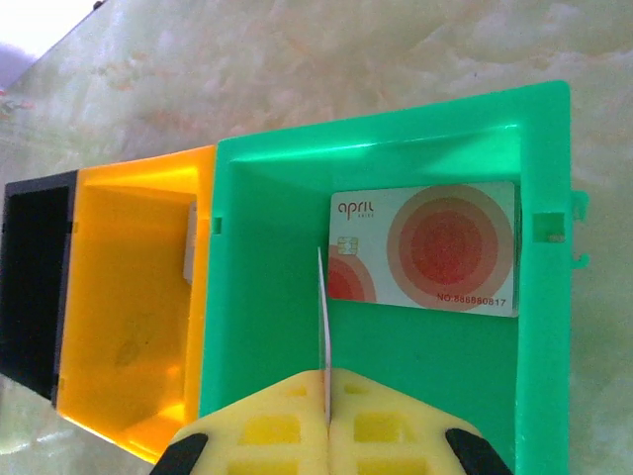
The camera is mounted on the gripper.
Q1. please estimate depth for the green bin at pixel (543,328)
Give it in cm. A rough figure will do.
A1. About 9 cm from the camera.

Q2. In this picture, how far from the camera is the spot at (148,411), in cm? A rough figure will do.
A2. Estimated at 25 cm.

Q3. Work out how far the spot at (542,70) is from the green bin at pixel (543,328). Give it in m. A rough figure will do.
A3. I get 0.12 m.

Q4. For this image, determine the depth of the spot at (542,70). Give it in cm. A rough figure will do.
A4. It's roughly 16 cm from the lens.

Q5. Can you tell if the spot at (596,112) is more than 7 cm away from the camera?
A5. Yes

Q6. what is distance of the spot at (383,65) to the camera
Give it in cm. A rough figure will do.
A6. Close to 20 cm.

